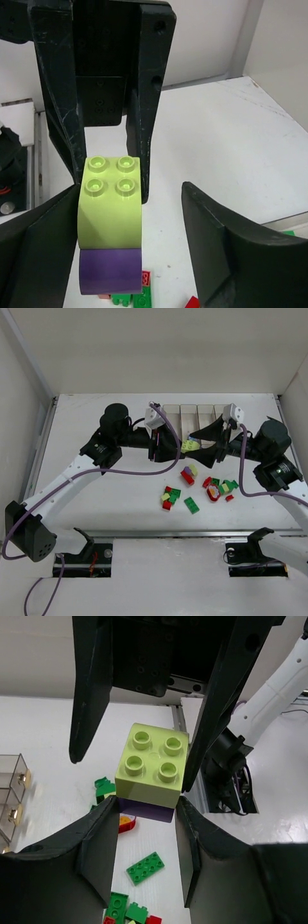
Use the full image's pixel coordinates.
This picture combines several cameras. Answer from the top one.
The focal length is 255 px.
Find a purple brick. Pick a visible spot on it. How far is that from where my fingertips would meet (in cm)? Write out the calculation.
Where the fingertips would meet: at (132, 188), depth ≈ 14.9 cm
Purple brick: at (111, 269), depth ≈ 12.4 cm
Forward = object depth - fingertip depth = 12.4 - 14.9 = -2.5 cm
Right of the fingertips ≈ -0.9 cm
Down from the fingertips ≈ 3.7 cm
Total distance = √(forward² + right² + down²) = √((-2.5)² + (-0.9)² + 3.7²) = 4.6 cm
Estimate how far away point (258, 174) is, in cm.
60.0
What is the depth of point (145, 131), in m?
0.17
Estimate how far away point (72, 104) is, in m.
0.16
